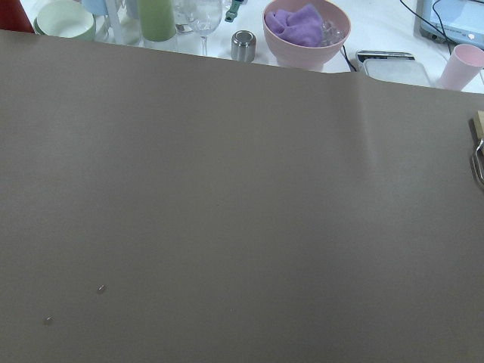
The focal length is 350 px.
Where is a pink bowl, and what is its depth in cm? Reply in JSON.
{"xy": [295, 56], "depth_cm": 73.5}
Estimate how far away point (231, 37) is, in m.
0.88
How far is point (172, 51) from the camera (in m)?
0.68
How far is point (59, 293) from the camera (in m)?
0.43
